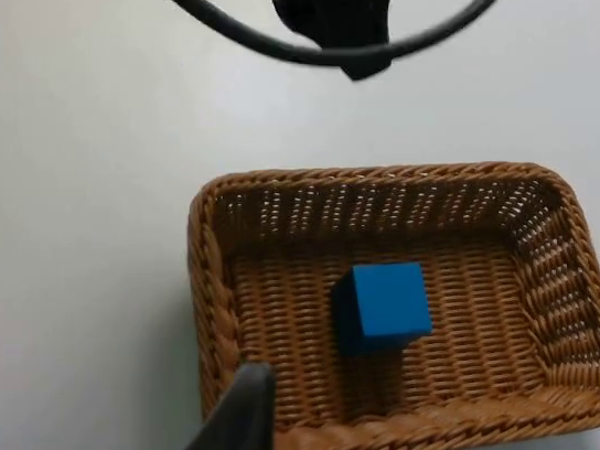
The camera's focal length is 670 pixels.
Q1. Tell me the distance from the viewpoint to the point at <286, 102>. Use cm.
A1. 56.8 cm, roughly.

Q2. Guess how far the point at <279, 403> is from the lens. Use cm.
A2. That's 45.8 cm.

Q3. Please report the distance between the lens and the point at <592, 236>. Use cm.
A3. Maybe 59.7 cm.

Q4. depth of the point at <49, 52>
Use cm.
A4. Close to 52.8 cm.

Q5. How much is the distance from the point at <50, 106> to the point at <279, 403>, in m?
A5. approx 0.278 m

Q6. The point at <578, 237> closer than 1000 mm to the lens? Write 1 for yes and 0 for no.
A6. 1

